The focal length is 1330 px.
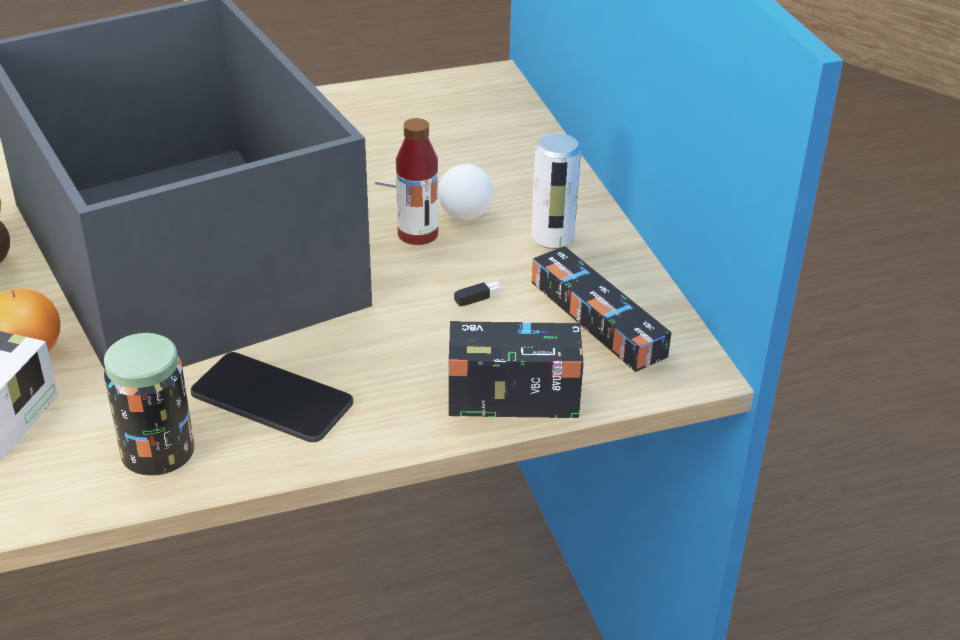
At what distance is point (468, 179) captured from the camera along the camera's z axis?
1.613 m

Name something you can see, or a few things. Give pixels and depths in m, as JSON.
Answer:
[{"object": "jar", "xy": [149, 404], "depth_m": 1.235}, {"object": "ball", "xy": [465, 192], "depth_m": 1.611}]

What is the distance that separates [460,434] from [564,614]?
0.854 meters

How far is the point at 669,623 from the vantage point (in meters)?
1.783

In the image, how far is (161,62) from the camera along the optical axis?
1.650 meters

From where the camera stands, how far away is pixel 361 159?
4.573 feet

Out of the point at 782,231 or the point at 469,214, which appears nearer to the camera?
the point at 782,231

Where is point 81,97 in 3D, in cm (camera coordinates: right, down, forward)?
(-48.5, -27.1, 162.2)

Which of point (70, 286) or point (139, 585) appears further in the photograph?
point (139, 585)

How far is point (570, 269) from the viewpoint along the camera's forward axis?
4.975 ft

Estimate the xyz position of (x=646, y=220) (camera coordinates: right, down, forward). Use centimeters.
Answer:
(20.1, -12.0, 161.0)

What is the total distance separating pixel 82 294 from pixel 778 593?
126.7 cm

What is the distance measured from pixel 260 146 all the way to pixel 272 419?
0.459m

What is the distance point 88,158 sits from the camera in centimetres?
167.2

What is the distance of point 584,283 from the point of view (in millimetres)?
1496

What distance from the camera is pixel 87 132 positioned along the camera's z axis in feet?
5.419

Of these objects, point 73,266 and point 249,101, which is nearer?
point 73,266

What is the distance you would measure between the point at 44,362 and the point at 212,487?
0.743 feet
